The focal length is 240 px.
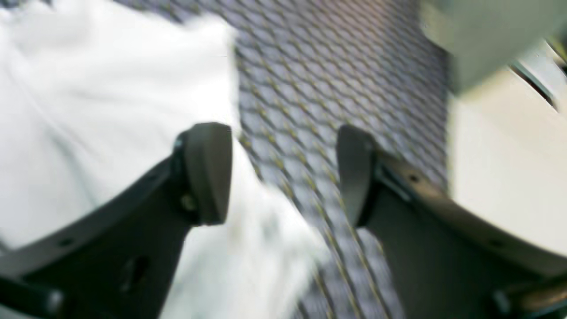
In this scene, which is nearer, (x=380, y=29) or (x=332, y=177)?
(x=332, y=177)

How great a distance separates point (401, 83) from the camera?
0.363 meters

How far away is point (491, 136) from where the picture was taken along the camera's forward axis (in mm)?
406

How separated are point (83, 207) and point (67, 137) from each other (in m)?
0.060

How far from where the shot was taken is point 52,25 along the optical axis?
0.696 ft

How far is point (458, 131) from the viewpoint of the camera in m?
0.371

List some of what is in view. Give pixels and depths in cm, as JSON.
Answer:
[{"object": "T-shirt", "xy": [89, 110], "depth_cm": 20.4}]

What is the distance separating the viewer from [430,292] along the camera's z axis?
0.064 meters

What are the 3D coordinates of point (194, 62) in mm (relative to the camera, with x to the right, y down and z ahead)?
(-95, -103, 256)

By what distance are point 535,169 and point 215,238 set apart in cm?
55.2

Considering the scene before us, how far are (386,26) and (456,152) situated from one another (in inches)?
9.17

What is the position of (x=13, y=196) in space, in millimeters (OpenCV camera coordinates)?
(-190, 25, 168)

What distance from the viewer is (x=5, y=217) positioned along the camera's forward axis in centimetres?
16.1

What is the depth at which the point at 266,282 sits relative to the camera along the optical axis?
0.207 m

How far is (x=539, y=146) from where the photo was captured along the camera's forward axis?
459 millimetres

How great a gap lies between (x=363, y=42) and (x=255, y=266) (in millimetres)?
345

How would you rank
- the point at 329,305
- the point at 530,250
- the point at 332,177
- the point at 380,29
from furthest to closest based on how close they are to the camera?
the point at 380,29 → the point at 332,177 → the point at 329,305 → the point at 530,250

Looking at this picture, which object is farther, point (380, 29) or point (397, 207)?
point (380, 29)
